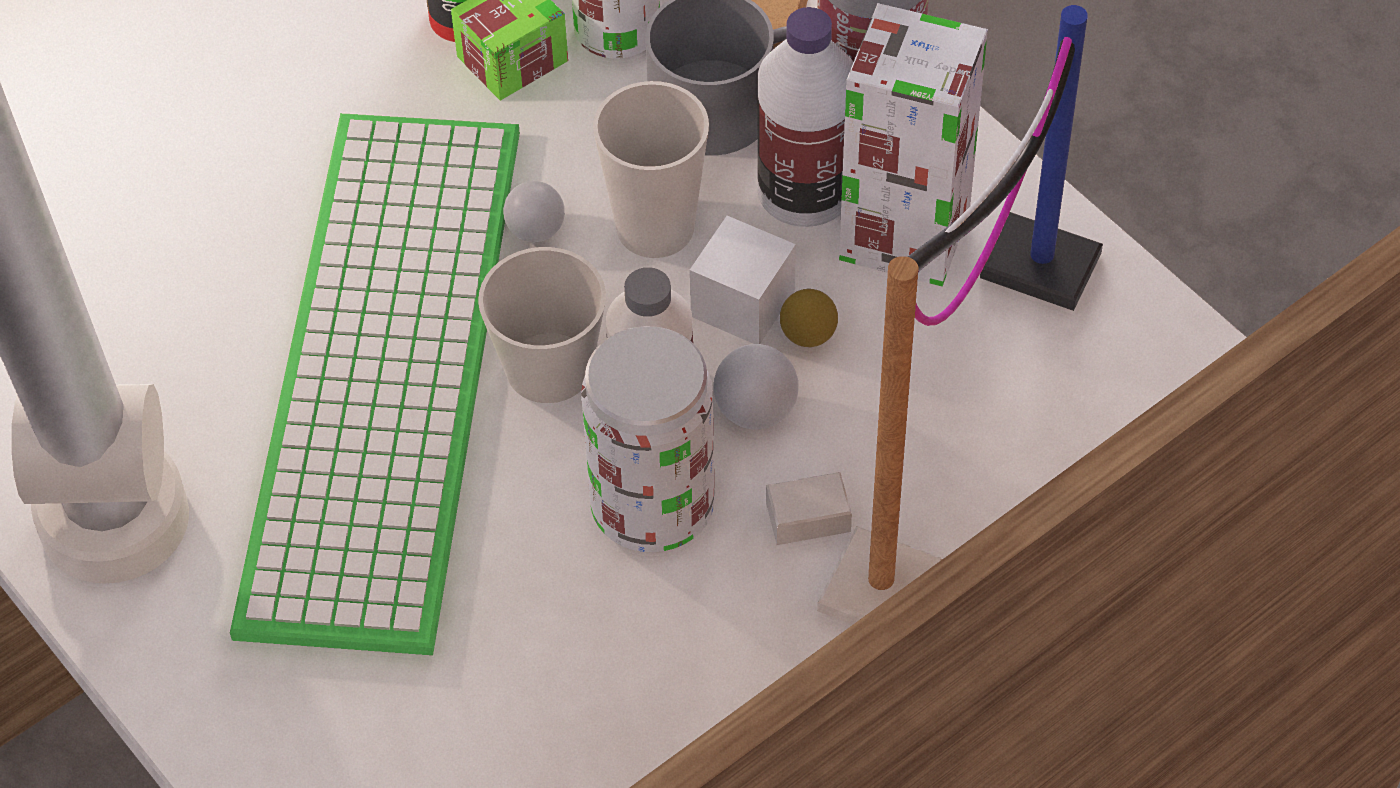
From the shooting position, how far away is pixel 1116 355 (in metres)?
1.99

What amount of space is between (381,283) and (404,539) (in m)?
0.21

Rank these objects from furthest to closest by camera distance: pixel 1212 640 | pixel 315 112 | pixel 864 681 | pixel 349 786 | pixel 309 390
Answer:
pixel 315 112
pixel 309 390
pixel 349 786
pixel 1212 640
pixel 864 681

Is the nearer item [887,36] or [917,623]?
[917,623]

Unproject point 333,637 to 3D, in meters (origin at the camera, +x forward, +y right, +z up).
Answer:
(1.854, -0.233, -0.155)

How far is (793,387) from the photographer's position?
1928mm

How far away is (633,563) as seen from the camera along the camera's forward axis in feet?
6.23

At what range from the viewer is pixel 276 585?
1872mm

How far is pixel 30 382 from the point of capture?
1720 mm

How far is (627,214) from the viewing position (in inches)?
78.78

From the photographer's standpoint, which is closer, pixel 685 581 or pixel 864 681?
pixel 864 681

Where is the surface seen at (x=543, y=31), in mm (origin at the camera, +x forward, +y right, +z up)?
(2102, -113, 261)

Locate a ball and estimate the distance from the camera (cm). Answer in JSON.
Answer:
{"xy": [808, 317], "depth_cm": 196.5}

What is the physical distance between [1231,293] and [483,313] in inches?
57.54

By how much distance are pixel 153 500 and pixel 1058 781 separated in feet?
1.98

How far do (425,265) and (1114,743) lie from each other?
0.63 meters

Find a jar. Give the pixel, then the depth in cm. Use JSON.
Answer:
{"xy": [649, 438], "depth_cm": 179.4}

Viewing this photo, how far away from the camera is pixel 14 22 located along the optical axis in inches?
85.68

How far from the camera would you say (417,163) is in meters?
2.07
